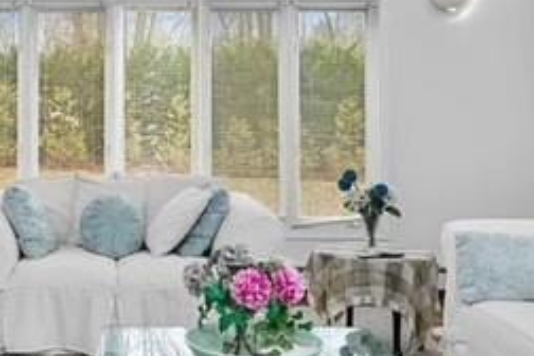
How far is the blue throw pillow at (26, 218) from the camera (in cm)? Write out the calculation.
Endpoints: (14, 185), (43, 257)
Physical span ≈ 41.9 cm
Span in pixels = sqrt((43 - 14)^2 + (257 - 185)^2) = 78 px
Focal length ≈ 920 px
Distance from the camera = focal length * physical span / span in pixels = 920 * 41.9 / 78 = 494.2 cm
